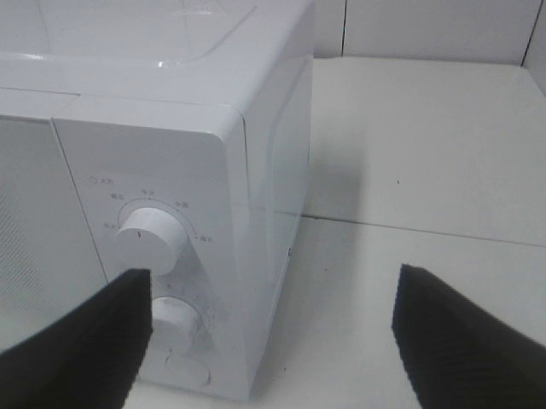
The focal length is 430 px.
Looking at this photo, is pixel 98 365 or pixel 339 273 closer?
pixel 98 365

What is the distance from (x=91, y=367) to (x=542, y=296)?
47.6cm

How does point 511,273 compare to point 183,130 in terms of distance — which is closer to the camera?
point 183,130

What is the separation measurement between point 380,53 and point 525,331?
0.713 metres

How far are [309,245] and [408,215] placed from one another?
138 mm

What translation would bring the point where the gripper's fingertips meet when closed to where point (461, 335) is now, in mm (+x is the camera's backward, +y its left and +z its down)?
(35, -37, -2)

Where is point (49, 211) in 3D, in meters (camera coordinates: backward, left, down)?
(-0.261, 0.136, 0.014)

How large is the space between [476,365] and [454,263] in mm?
429

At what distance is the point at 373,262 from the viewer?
18.75 inches

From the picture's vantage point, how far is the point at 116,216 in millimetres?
249

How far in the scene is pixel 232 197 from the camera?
226 millimetres

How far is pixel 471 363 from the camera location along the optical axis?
3.21 inches

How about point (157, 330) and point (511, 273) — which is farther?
point (511, 273)

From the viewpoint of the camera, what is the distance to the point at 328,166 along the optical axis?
632 millimetres

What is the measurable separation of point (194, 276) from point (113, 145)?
0.310 ft

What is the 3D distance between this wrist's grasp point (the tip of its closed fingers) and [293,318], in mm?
314

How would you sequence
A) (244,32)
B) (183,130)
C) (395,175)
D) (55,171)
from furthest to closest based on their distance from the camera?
(395,175), (244,32), (55,171), (183,130)

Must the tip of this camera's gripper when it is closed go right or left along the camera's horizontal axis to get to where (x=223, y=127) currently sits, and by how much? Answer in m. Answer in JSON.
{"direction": "left", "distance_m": 0.025}

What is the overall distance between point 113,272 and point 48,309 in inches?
3.47

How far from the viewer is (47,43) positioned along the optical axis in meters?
0.314

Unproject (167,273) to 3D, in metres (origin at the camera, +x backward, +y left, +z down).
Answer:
(-0.241, 0.059, 0.048)

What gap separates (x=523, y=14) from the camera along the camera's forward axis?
2.795 feet

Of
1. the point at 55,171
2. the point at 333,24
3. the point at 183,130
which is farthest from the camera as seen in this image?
the point at 333,24

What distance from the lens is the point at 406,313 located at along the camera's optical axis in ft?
0.367

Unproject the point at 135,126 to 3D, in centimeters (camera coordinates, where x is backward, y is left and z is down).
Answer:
(-21.1, 6.8, -3.0)

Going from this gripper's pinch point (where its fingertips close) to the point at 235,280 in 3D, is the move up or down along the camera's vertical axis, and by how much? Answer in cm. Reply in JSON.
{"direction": "down", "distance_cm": 2.5}

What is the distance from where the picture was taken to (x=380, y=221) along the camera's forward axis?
0.530 meters
